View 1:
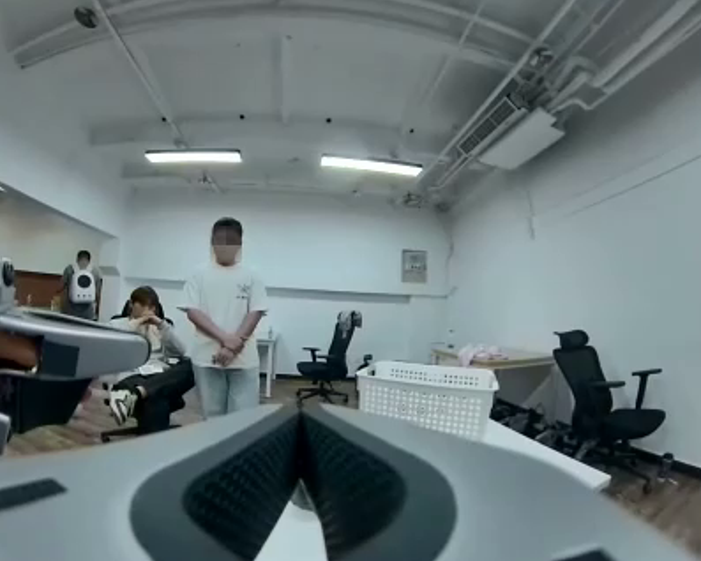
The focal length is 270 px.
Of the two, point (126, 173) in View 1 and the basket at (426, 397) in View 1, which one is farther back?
point (126, 173) in View 1
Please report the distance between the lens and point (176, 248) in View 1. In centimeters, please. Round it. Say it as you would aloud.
three hundred eighty-six centimetres
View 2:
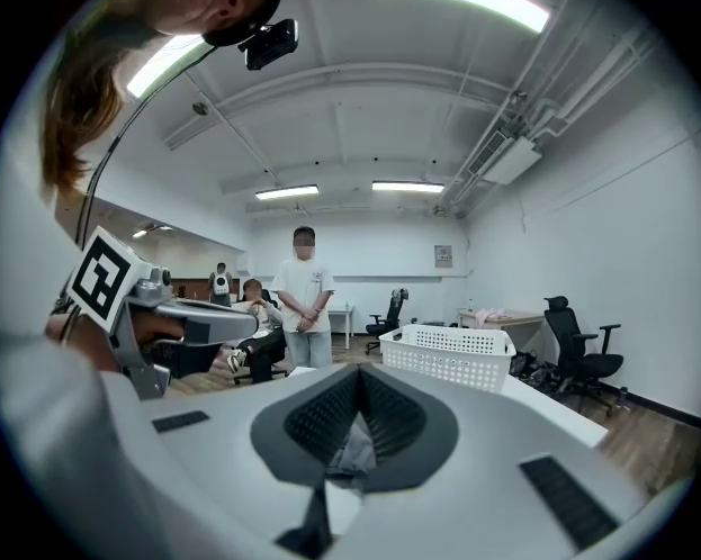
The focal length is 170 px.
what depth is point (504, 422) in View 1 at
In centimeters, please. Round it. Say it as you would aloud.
two hundred forty-six centimetres
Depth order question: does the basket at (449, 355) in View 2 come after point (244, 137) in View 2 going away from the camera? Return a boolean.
false
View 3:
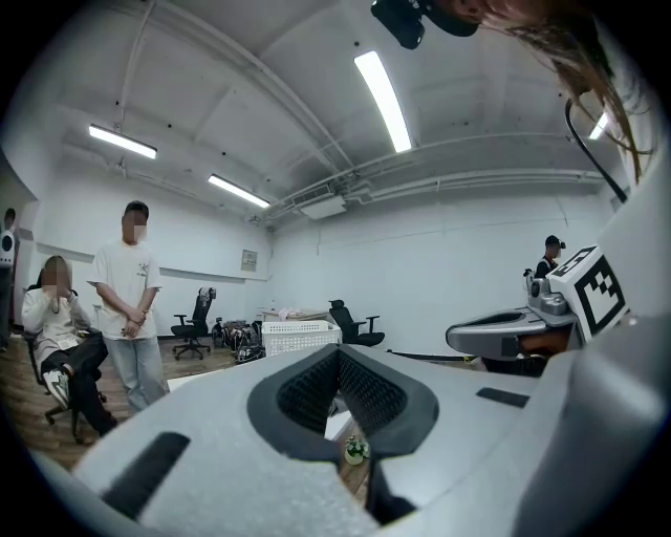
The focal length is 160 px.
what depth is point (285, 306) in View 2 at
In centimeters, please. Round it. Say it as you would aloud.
one hundred thirty-three centimetres
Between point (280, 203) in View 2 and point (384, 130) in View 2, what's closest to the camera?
point (384, 130) in View 2
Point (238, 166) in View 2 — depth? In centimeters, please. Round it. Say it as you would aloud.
two hundred seventy centimetres
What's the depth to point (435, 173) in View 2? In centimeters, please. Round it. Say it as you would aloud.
two hundred seventy-eight centimetres
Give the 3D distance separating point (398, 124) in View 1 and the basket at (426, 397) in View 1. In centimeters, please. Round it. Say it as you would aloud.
three hundred fifty-three centimetres
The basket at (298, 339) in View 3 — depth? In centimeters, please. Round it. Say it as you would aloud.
sixty-four centimetres
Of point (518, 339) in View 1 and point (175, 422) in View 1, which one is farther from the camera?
point (518, 339) in View 1
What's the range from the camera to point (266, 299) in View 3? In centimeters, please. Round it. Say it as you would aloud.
four hundred sixty centimetres
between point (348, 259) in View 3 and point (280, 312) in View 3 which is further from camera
point (348, 259) in View 3
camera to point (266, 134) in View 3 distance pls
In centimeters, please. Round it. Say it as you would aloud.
two hundred two centimetres
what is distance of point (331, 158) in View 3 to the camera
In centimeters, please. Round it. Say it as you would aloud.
two hundred fifty-eight centimetres
